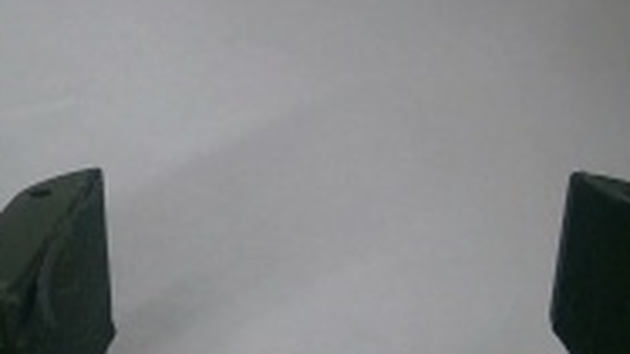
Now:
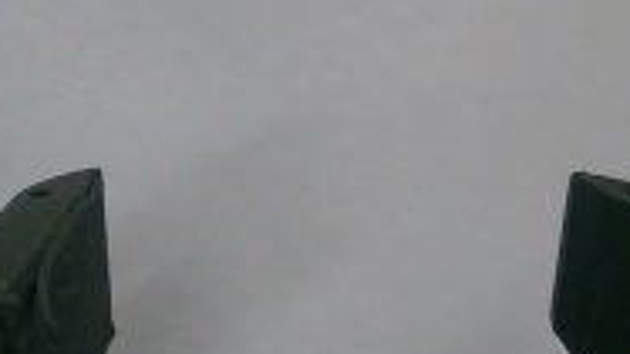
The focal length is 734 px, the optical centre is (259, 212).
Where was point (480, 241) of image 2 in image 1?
[528, 269]
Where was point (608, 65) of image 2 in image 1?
out of view
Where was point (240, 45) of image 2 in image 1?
[322, 67]
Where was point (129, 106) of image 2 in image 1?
[221, 111]
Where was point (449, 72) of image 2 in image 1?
[508, 112]
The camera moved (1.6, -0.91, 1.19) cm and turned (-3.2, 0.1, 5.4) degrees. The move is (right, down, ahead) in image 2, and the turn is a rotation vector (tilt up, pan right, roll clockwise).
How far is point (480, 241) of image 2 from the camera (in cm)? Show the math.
In image 1: (528, 269)
Lens distortion: small
Without the rotation = (528, 269) rotated by (3.2, -0.1, -5.4) degrees = (528, 203)
Shift in x = 528 − 480 = 48 px
Pixels from centre = 528 − 259 = 269 px
Depth = (focal length × move right − pixels from centre × move ahead) / shift = (734 × 1.6 − 269 × 1.19) / 48 = (1174.4 − 320.11) / 48 = 854.29 / 48 = 17.8 cm
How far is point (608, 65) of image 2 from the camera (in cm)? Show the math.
In image 1: out of view, so can't triangulate
Depth ≈ 20.7 cm
